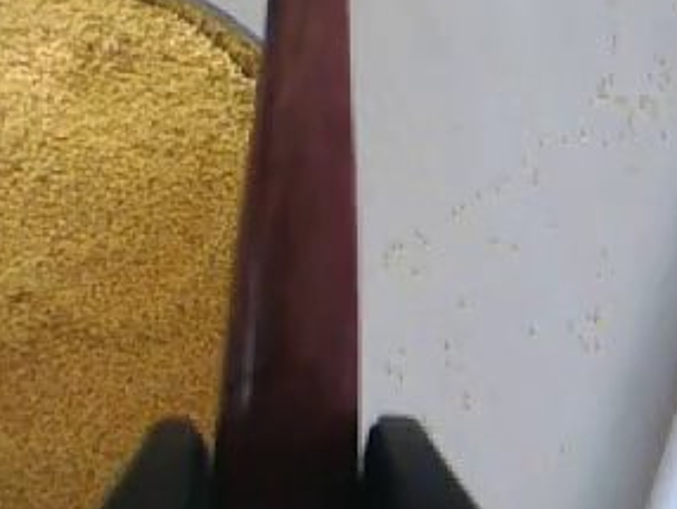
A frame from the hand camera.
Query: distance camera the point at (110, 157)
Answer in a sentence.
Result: The image puts the point at (110, 157) at a depth of 283 millimeters.
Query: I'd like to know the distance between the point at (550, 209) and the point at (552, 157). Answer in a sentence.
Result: The 3D distance between the point at (550, 209) and the point at (552, 157) comes to 17 millimeters.
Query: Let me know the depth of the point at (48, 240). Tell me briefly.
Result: The depth of the point at (48, 240) is 281 millimeters.
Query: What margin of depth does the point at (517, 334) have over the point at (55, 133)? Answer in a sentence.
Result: Relative to the point at (55, 133), the point at (517, 334) is further back by 98 millimeters.
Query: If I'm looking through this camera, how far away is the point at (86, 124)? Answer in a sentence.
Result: The distance between the lens and the point at (86, 124) is 278 millimeters.
